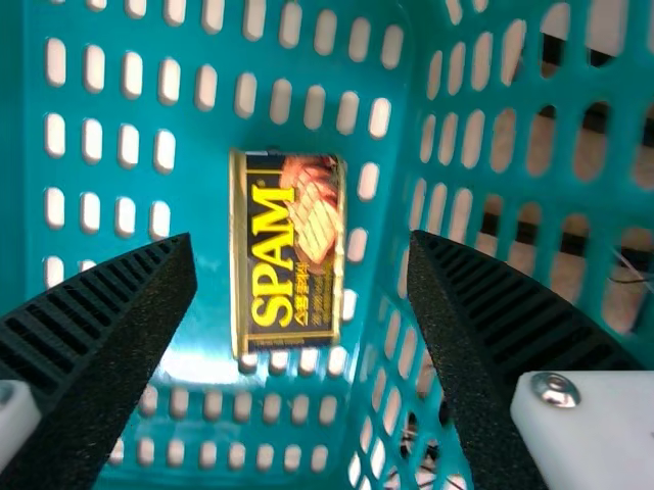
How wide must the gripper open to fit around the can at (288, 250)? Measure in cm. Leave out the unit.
4.6

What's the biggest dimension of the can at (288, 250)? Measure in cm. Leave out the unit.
8.3

